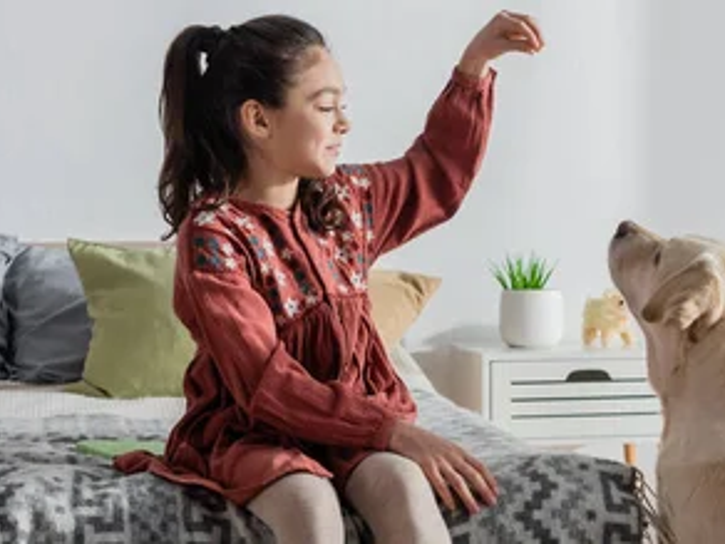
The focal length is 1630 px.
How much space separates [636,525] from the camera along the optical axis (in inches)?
68.7

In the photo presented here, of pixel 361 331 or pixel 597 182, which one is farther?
pixel 597 182

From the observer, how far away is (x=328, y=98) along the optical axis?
1.91m

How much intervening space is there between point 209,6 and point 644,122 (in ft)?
3.46

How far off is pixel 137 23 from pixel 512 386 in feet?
3.70

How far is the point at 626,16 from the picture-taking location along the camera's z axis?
3.82 metres

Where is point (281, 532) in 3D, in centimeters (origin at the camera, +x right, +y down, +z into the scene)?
(-8, 26, 162)

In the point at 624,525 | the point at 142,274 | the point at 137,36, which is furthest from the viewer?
the point at 137,36

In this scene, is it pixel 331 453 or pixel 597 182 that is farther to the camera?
pixel 597 182

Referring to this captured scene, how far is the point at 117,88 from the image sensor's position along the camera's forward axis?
11.7 ft

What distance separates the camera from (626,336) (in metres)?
3.59

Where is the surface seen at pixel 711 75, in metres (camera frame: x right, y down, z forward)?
(0.83, -0.47, 3.85)

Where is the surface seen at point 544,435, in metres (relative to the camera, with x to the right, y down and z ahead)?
(0.39, 0.35, 3.48)

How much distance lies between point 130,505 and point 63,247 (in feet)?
5.92

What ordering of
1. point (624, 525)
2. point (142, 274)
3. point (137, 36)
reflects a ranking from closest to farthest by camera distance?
point (624, 525) < point (142, 274) < point (137, 36)

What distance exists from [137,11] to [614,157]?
1.15 meters

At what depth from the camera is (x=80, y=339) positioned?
3.15 m

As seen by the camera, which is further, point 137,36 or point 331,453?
point 137,36

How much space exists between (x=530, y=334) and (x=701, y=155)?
69cm

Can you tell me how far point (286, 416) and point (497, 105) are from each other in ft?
7.20

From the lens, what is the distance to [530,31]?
6.21 ft

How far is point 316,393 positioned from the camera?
1.71m

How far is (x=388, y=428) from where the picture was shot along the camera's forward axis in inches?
67.6
